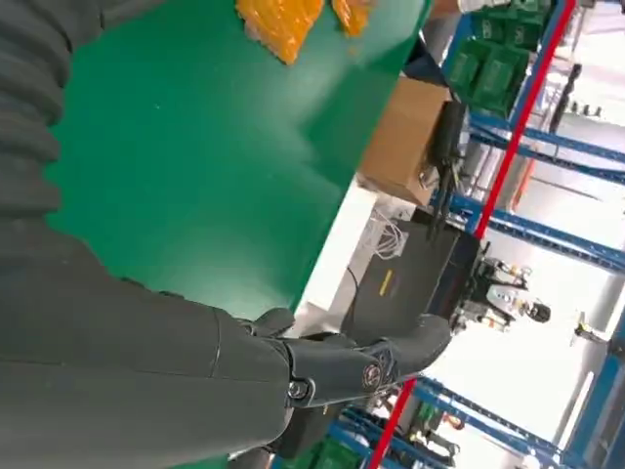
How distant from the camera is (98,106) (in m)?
0.361

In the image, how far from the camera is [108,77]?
359 millimetres

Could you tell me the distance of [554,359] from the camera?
4304 millimetres

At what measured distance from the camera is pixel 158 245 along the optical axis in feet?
1.557

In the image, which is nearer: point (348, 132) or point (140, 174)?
point (140, 174)

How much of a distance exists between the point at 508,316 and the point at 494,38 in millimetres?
2705

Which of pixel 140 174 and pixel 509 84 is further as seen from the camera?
pixel 509 84

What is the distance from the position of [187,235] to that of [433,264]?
675 millimetres

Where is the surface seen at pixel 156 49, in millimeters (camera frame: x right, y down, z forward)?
(-138, -165, 388)

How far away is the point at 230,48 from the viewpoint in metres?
0.462

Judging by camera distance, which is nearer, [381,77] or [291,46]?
[291,46]

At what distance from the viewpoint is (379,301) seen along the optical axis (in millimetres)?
1067

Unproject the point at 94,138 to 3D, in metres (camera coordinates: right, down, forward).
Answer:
(-0.182, -0.081, 0.368)

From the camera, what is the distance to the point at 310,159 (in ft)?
2.275

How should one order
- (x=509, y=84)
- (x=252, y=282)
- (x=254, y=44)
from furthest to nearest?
(x=509, y=84), (x=252, y=282), (x=254, y=44)

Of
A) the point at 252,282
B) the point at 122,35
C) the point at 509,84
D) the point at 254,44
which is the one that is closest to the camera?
the point at 122,35

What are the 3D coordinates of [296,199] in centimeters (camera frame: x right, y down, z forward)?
(-2.5, -5.7, 70.3)

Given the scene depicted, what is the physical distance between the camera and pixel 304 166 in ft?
2.250

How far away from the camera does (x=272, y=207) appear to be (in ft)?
2.128

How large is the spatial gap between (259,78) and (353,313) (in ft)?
2.380

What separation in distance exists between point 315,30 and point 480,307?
432.7cm

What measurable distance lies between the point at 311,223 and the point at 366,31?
1.117 feet

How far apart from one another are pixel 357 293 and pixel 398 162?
0.411 metres
